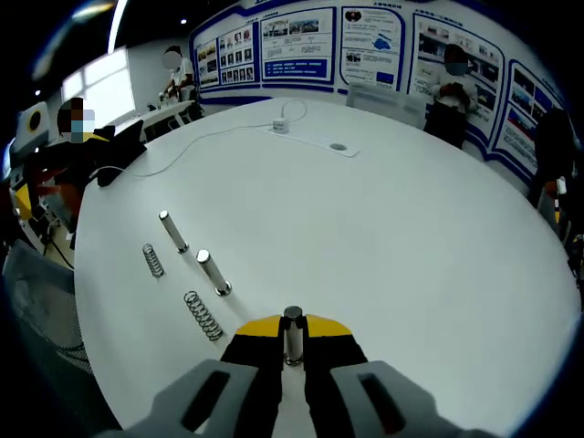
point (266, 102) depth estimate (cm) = 88.4
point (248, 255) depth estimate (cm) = 20.6
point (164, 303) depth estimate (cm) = 15.7
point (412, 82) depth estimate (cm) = 119.3
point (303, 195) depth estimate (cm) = 28.0
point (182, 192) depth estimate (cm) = 29.3
